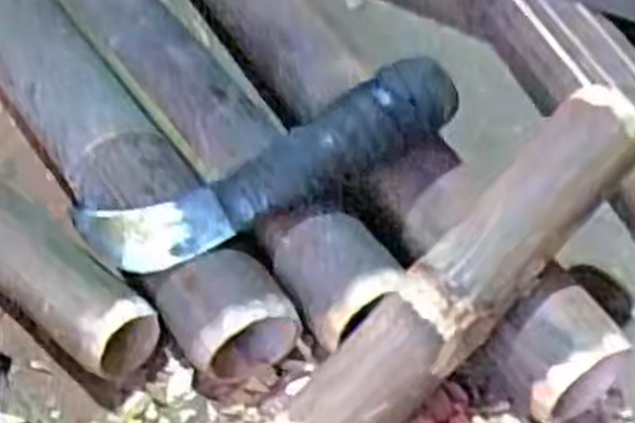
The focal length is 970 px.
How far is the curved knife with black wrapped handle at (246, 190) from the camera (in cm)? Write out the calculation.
Opposite edges: (94, 251), (455, 86)
Real size ≈ 20.8 cm
Size in pixels = sqrt((455 - 94)^2 + (251 - 86)^2) = 397 px
Distance from the camera = focal length * real size / size in pixels = 970 * 20.8 / 397 = 50.8 cm
